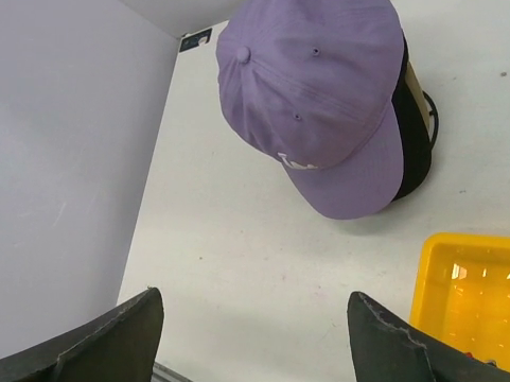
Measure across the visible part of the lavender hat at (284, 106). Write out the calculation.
Actual size ≈ 17.0 cm
Opposite edges: (222, 106), (391, 106)
Apparent size = 391 − 222 = 169 px
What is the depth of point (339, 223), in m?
0.577
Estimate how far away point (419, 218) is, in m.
0.503
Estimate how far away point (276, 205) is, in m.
0.662
